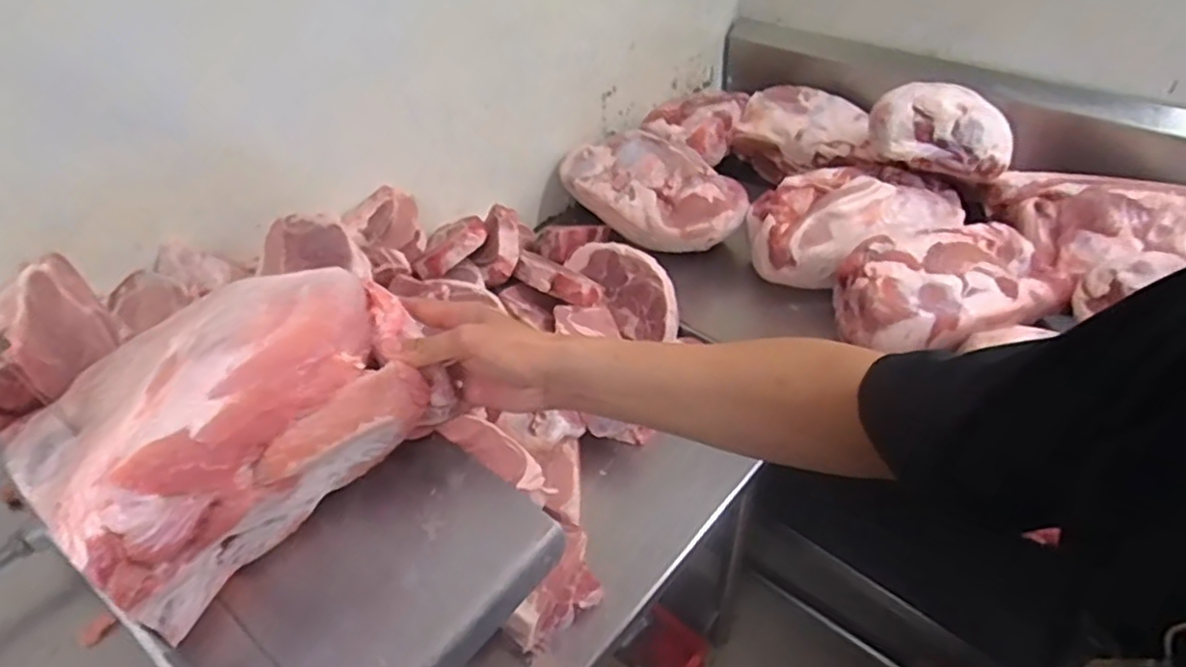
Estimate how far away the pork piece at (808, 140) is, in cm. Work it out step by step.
Edges: (731, 134), (868, 134)
True span ≈ 27.0 cm
Span in the image = 868 - 731 = 137 px
Focal length ≈ 680 px
Distance = focal length * true span / span in the image = 680 * 27.0 / 137 = 134.0 cm
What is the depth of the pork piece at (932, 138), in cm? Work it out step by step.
Edges: (870, 111), (1013, 145)
True span ≈ 22.9 cm
Span in the image = sqrt((1013 - 870)^2 + (145 - 111)^2) = 147 px
Distance = focal length * true span / span in the image = 680 * 22.9 / 147 = 105.9 cm
